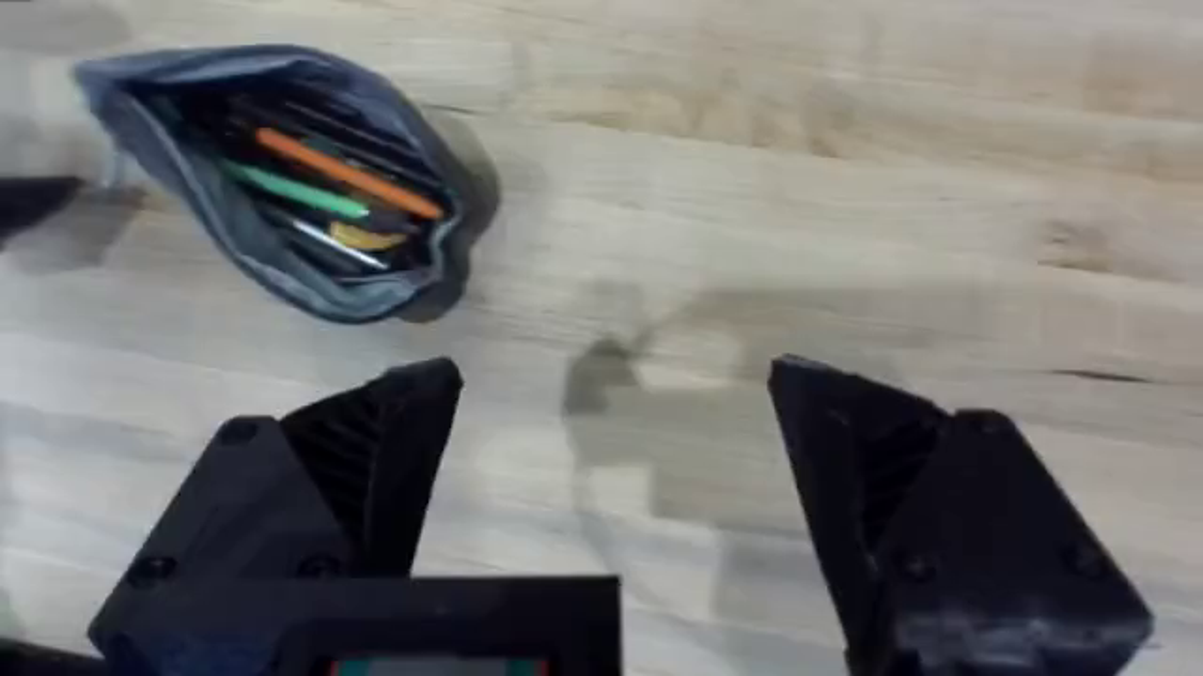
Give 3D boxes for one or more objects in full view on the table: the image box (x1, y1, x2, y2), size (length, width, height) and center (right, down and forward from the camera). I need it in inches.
gray fabric pencil pouch: [75, 45, 494, 323], [7.8, 4.6, 3.8], [-6.4, -3.9, 15.0] in

